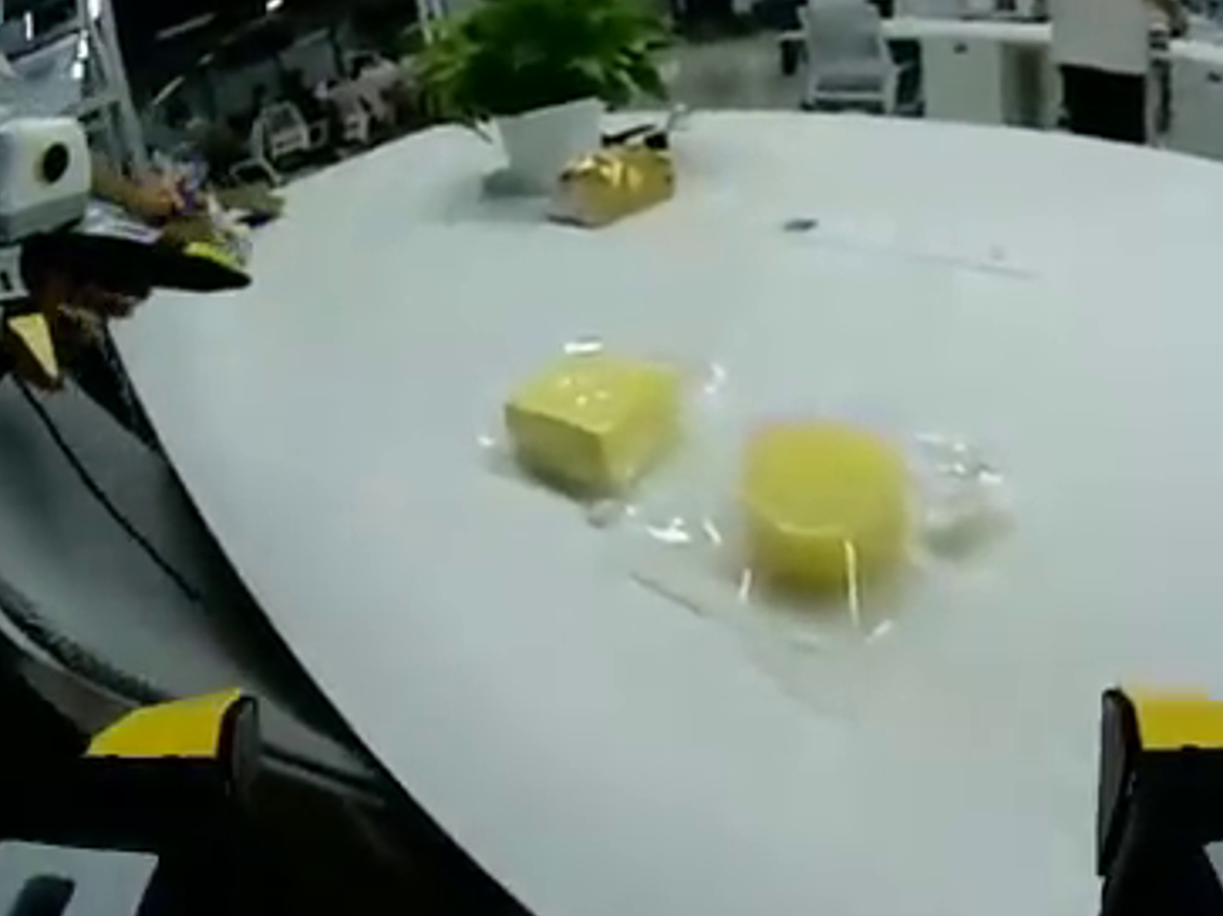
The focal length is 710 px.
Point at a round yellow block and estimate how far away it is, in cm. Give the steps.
Pixel: (823, 489)
Endpoints: (746, 506), (907, 506)
Size in pixels = 907 - 746 = 161 px
Real size ≈ 7.3 cm
Distance from the camera = focal length × real size / size in pixels = 710 × 7.3 / 161 = 32.2 cm
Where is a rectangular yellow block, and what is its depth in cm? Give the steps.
Pixel: (591, 422)
Endpoints: (507, 426), (678, 426)
Size in pixels = 678 - 507 = 171 px
Real size ≈ 10.1 cm
Distance from the camera = focal length × real size / size in pixels = 710 × 10.1 / 171 = 41.9 cm
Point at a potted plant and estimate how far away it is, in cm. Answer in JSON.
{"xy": [554, 52], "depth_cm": 85.6}
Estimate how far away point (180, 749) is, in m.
0.073
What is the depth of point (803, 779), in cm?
22.9
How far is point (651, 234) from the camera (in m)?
0.764
